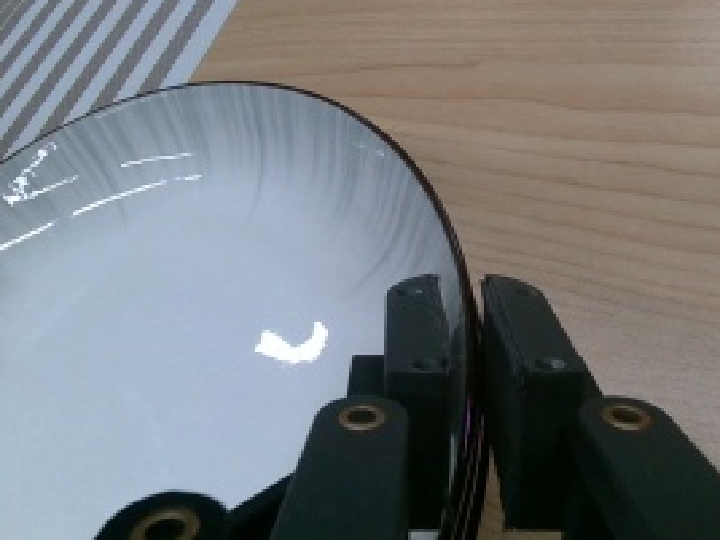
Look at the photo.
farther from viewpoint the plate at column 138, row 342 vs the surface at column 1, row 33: surface at column 1, row 33
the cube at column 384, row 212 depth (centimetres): Not in frame.
